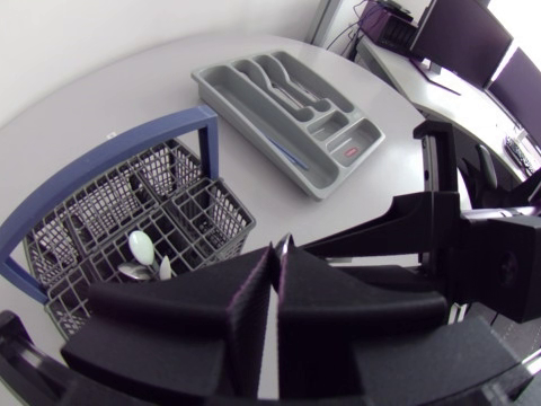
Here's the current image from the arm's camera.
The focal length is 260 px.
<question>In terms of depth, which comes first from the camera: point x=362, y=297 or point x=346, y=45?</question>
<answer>point x=362, y=297</answer>
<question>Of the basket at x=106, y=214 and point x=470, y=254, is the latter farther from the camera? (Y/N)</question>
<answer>N</answer>
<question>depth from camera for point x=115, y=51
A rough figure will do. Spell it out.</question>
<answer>four hundred ninety-nine millimetres</answer>
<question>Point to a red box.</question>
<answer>not in this picture</answer>
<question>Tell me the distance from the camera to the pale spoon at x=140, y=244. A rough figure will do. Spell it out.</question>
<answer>one hundred seventy-nine millimetres</answer>
